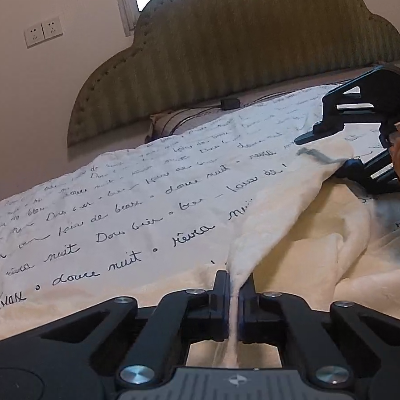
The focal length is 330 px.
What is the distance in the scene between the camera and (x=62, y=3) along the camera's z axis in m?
1.221

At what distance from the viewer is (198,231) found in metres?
0.322

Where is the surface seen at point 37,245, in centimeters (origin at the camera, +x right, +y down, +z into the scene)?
(-21.1, 5.8, 39.1)

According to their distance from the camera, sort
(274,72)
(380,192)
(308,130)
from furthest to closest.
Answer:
(274,72), (308,130), (380,192)

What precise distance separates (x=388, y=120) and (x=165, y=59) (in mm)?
1317

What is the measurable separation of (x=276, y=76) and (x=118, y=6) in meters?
0.854

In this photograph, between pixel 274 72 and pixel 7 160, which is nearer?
pixel 7 160

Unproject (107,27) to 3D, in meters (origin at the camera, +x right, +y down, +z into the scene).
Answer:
(-0.432, -0.774, 1.319)

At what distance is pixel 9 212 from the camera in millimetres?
557

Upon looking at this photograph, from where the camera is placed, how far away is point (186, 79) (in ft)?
4.755

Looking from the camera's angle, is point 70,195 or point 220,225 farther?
point 70,195

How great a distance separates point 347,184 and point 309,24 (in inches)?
62.54

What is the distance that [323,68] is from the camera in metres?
1.636

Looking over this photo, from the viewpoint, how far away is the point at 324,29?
1.566 m

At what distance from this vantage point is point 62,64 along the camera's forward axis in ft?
4.274

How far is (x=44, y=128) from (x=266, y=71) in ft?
3.596

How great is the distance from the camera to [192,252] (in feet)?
0.962

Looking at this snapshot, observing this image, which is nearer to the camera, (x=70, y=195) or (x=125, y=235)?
(x=125, y=235)

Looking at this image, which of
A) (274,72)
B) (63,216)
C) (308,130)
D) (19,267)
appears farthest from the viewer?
(274,72)

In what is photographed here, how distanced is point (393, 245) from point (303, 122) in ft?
1.340

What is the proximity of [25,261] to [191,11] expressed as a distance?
1382 millimetres

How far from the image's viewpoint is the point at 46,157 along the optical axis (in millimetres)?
1392

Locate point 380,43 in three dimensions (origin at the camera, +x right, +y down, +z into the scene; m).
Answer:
(1.102, -0.995, 1.694)
